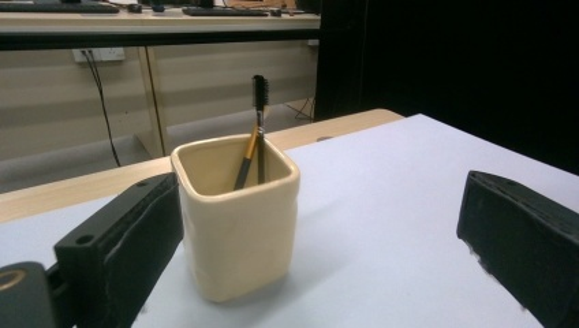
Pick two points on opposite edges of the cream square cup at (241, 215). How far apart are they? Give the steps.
Physical size ~ 13.0 cm
Edge pixels: (230, 136), (253, 290)
Size in the image = sqrt((253 - 230)**2 + (290 - 136)**2) = 156 px
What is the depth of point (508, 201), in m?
0.074
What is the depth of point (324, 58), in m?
1.387
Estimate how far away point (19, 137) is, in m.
1.126
